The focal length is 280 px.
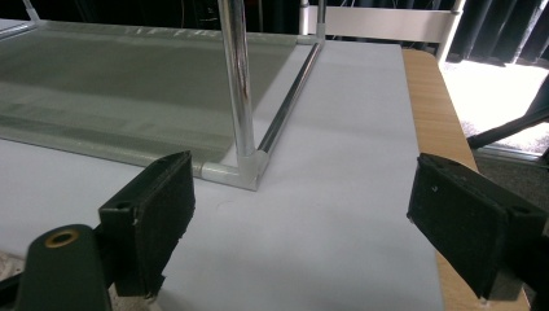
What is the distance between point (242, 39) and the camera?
0.124 metres

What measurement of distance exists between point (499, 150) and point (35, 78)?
140.7 centimetres

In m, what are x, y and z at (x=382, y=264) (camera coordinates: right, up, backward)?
(0.052, -0.052, -0.134)

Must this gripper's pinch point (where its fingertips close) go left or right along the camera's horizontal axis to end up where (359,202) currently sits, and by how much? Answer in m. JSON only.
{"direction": "right", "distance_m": 0.041}

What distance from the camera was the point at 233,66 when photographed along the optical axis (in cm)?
12.7

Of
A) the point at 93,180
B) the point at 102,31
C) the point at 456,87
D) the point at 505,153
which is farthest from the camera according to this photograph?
the point at 456,87

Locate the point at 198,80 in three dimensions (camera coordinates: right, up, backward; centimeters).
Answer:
(-7.7, 7.8, -29.0)

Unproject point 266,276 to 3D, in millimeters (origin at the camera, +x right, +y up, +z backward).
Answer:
(-3, -56, -130)

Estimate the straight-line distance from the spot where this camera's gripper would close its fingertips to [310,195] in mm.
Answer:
60

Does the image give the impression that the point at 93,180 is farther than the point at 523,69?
No

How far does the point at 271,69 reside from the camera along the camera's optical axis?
0.306 meters

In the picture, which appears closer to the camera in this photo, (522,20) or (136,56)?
(136,56)

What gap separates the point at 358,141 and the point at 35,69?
36.7 centimetres

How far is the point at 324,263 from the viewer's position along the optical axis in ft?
0.443

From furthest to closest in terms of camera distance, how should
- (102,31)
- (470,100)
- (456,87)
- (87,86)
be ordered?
(456,87)
(470,100)
(102,31)
(87,86)

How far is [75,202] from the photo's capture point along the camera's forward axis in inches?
6.56

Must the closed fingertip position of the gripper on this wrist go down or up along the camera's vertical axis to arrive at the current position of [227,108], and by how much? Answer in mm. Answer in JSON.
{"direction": "up", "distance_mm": 50}

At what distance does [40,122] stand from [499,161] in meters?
1.362

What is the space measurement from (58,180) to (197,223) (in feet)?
0.341

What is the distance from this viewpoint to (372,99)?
0.853 feet

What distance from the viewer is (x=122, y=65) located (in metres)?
0.327

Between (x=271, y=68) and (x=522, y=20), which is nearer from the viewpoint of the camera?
(x=271, y=68)

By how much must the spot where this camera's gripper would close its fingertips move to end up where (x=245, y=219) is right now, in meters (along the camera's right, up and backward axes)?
(-0.024, -0.027, -0.043)

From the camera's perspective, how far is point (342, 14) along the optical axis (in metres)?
0.703

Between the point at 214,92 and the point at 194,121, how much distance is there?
0.167ft

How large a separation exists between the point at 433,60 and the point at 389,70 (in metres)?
0.098

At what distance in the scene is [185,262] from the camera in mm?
136
